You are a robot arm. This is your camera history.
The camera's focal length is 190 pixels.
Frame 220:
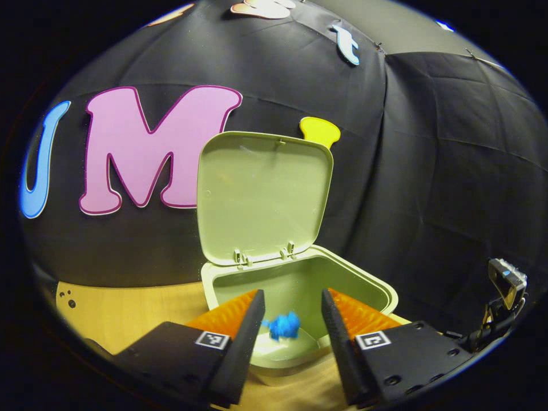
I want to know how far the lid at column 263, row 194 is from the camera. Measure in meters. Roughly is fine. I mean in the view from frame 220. about 0.23m
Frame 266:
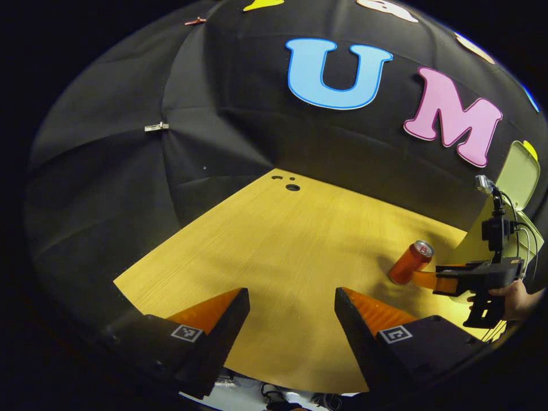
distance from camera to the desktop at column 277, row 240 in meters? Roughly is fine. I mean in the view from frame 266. about 0.42m
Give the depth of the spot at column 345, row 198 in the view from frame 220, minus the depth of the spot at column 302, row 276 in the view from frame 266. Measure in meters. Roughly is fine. 0.26m
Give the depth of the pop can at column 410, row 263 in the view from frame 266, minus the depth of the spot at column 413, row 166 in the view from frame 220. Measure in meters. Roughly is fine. -0.20m
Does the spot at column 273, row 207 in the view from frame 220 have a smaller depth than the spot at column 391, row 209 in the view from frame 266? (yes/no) yes
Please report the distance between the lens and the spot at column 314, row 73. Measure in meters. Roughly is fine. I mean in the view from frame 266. about 0.44m
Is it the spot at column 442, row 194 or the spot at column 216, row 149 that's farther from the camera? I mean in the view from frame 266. the spot at column 216, row 149
